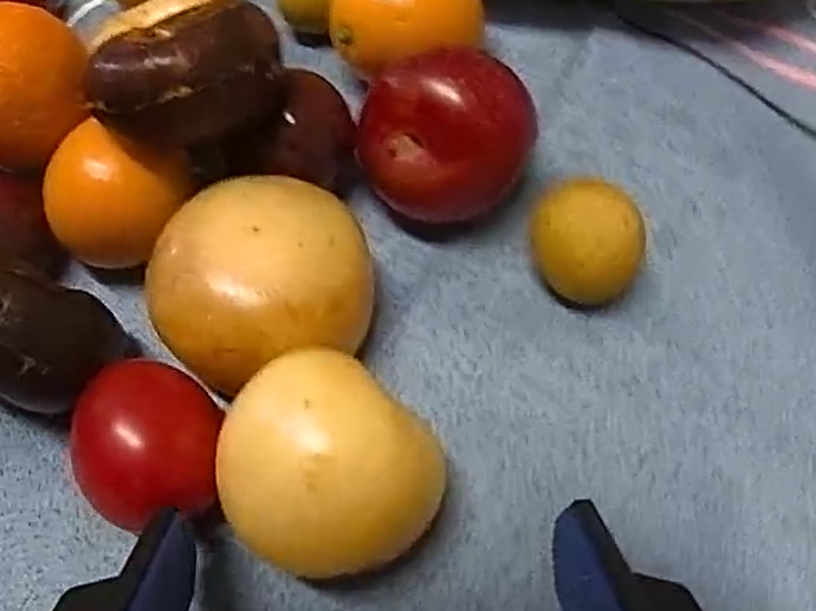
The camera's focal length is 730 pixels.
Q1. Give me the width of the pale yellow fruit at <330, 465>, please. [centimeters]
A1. 3.8cm

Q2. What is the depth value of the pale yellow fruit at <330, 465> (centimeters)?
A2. 10.8cm

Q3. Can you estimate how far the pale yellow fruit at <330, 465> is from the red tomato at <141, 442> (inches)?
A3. 1.4in

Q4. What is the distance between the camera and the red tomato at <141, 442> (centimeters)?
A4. 11.8cm

